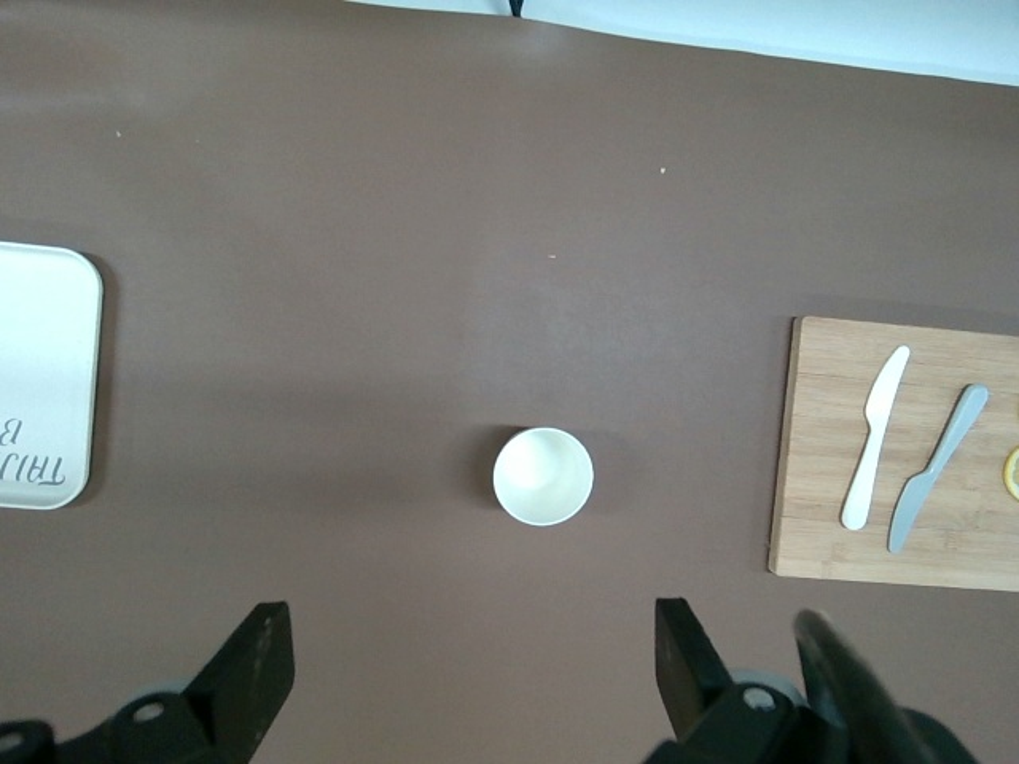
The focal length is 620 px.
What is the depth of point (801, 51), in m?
0.55
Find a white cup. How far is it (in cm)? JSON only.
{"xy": [543, 476], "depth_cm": 54.9}
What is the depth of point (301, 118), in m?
0.53
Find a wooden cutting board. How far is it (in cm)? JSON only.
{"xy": [964, 540], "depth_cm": 56.4}
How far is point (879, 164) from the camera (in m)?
0.56
